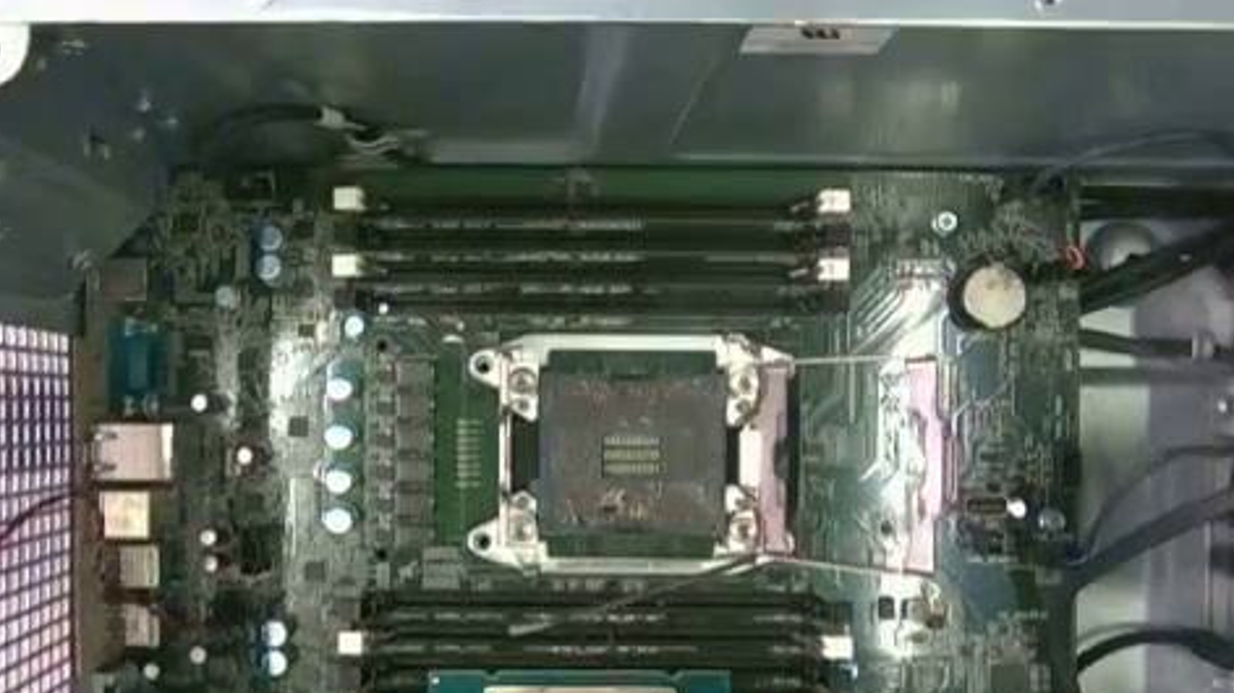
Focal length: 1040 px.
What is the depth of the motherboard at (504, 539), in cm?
32.3
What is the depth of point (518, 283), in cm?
33.0
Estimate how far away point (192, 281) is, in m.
0.333
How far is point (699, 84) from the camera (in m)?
0.247
